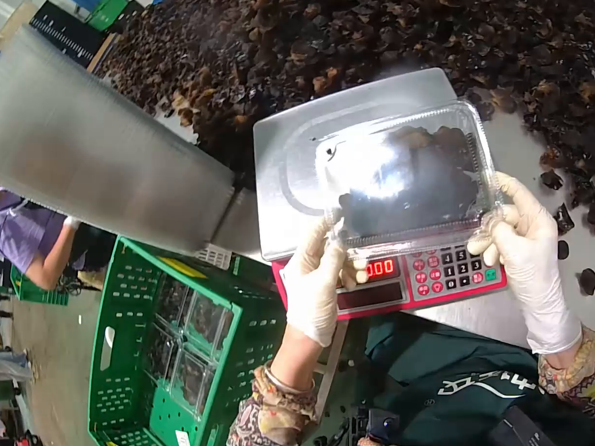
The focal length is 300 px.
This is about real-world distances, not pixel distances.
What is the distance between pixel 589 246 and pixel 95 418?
3.804ft

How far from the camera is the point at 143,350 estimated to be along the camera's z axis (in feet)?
2.273

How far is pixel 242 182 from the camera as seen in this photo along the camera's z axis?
55.6cm

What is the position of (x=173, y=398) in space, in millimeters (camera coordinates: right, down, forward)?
(-351, 471, 669)

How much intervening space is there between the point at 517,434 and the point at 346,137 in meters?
0.305

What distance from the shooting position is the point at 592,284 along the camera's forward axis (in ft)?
0.845

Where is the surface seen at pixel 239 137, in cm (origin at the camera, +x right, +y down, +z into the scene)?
(-11.0, -16.2, 54.3)

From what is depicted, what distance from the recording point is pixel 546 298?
0.174 m

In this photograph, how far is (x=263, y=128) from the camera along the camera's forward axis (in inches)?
17.09

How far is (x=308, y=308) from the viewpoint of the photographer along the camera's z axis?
0.270m

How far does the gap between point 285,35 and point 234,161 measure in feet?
0.838

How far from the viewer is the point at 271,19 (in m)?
0.407

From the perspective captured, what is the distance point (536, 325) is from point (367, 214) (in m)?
0.196

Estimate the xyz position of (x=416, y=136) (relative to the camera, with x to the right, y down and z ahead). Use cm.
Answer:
(11.4, -8.7, 26.8)

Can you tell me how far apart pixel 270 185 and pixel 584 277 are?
0.470 metres

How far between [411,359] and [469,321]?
10.7 centimetres

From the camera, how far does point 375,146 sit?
0.920 ft

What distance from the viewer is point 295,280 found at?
0.917ft
